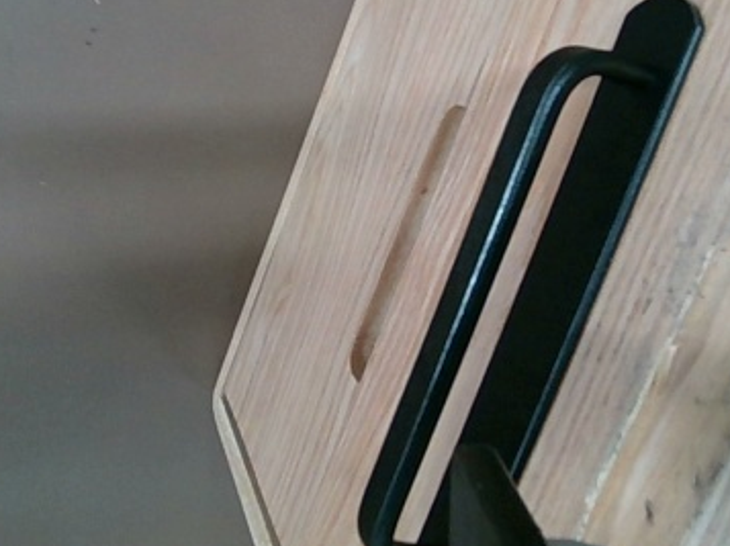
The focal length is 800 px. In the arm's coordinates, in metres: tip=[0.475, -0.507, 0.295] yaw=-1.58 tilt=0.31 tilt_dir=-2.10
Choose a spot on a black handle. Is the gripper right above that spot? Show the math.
Black handle: at (522, 315)
Spot straight below the gripper: (103, 97)
Offset right in the image ≈ 0.104 m
Offset up in the image ≈ -0.018 m
Image right, in the arm's axes = (cos(yaw), sin(yaw)) = (cos(-1.58), sin(-1.58)) = (-0.009, -1.000)
Image up, in the arm's axes = (-sin(yaw), cos(yaw)) = (1.000, -0.009)
Move = offset right × image right + offset up × image up = 0.104 × (-0.009, -1.000) + (-0.018) × (1.000, -0.009) = (-0.019, -0.104) m
Target = tip + move = (0.475, -0.507) + (-0.019, -0.104) = (0.456, -0.611) m
Length of the move = √((-0.019)² + (-0.104)²) = 0.106 m
Lined up (within 0.02 m)? 0.106 ≥ 0.02, so no
